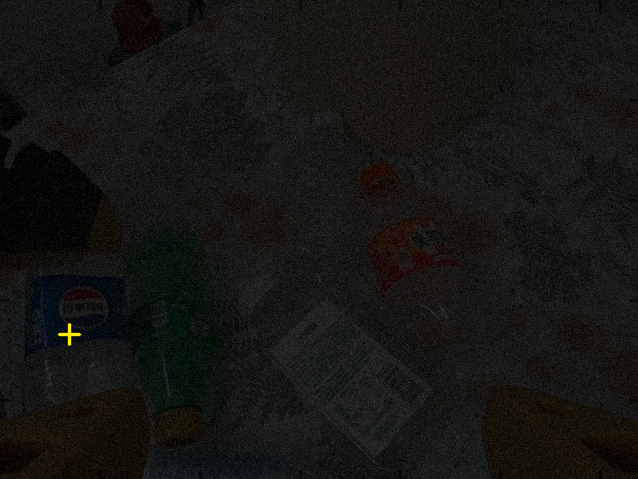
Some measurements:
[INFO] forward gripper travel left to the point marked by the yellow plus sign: 14 centimetres
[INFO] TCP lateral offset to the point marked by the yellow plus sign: 14 centimetres to the left
